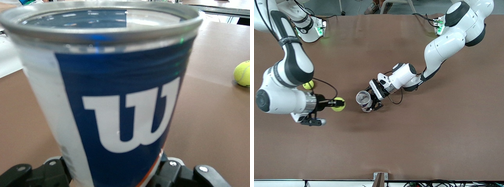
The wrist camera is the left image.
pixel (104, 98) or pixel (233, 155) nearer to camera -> Pixel (104, 98)
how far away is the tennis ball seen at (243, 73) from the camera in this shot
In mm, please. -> About 364 millimeters
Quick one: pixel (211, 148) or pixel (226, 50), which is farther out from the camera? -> Pixel (226, 50)
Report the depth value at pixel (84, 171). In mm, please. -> About 87 millimeters
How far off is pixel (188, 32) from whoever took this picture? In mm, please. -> About 65 millimeters
